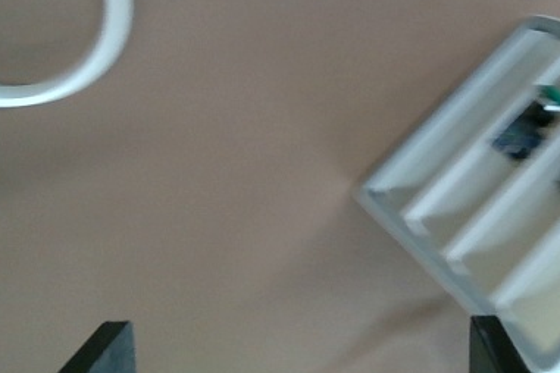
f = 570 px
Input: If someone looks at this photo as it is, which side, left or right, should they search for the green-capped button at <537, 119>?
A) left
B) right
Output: B
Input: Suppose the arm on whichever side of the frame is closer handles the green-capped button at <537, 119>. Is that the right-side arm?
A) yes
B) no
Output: A
